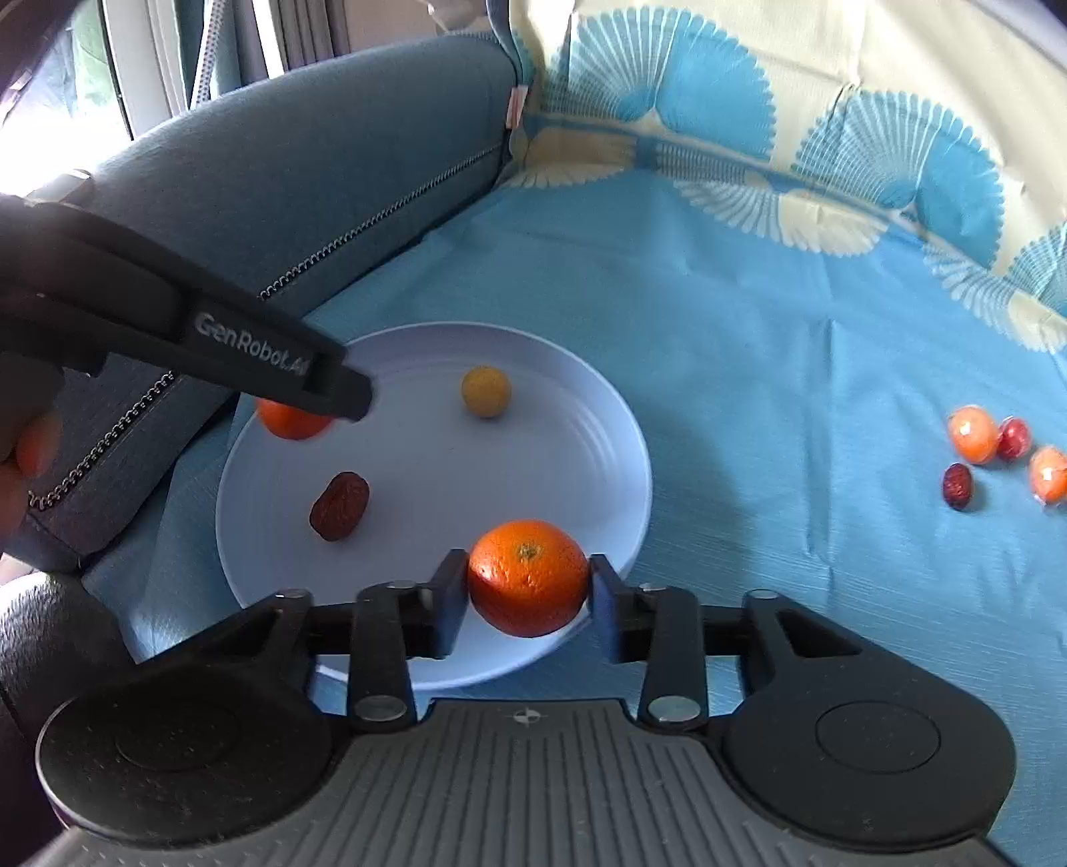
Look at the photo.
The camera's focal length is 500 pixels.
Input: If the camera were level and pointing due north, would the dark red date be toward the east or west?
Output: west
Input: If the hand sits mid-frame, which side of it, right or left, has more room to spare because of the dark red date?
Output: right
